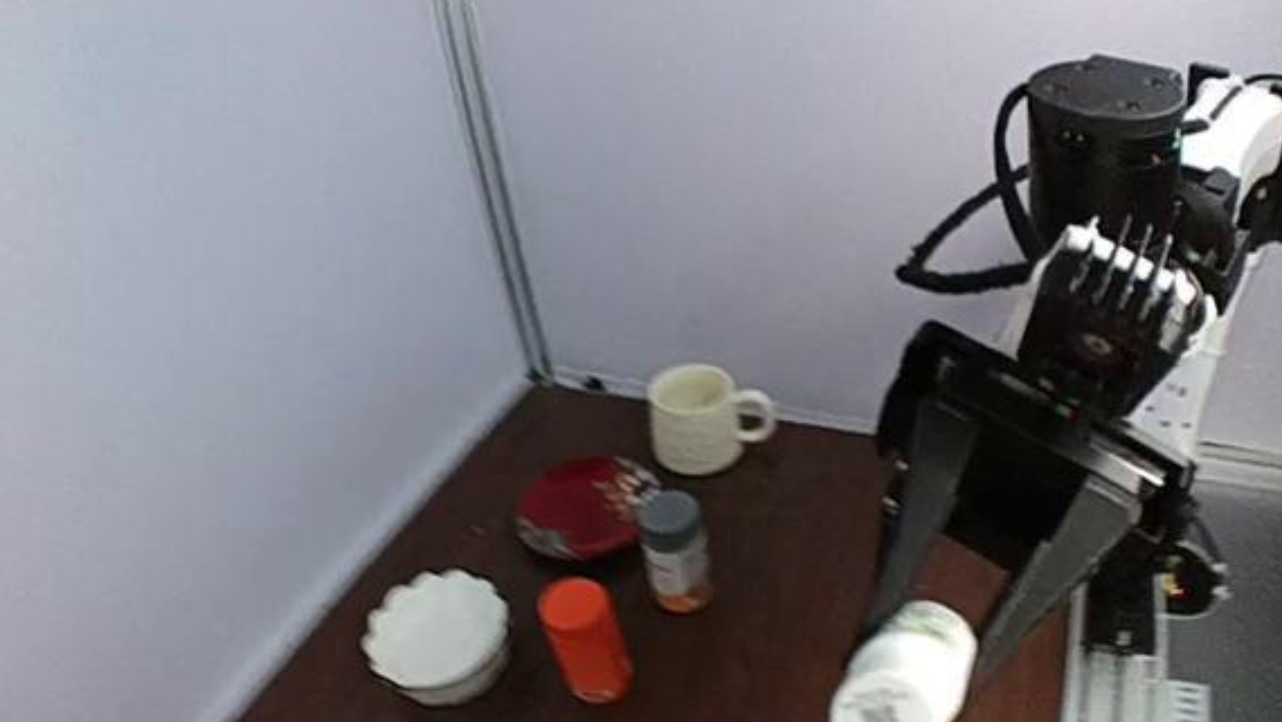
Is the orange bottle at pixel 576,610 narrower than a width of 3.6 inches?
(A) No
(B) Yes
(B)
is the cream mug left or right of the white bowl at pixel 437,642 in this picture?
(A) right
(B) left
(A)
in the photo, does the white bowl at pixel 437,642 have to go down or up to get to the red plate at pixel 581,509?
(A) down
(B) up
(B)
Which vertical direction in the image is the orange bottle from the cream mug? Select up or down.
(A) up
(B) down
(B)
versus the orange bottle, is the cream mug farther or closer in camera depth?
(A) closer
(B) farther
(B)
